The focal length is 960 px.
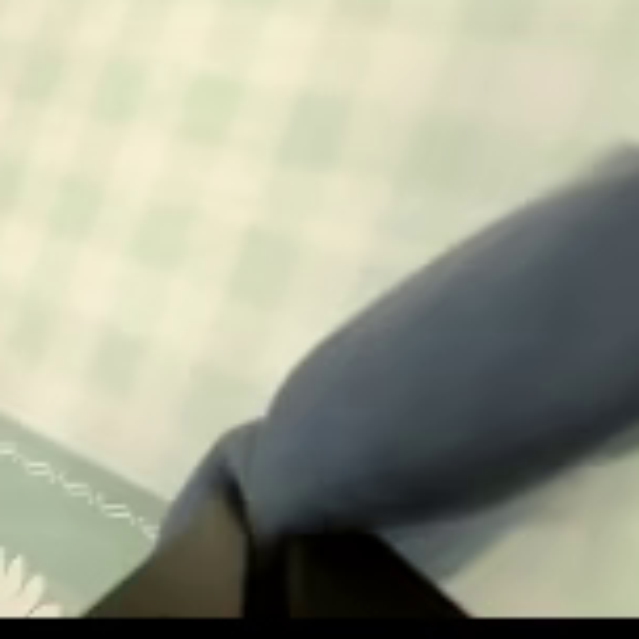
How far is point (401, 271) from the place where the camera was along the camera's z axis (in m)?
0.493

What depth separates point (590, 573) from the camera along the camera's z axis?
42.6cm

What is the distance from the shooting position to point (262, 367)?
52.4 cm

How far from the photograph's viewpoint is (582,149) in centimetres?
45.4

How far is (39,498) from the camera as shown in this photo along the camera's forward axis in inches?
22.61

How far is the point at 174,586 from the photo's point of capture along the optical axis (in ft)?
0.454
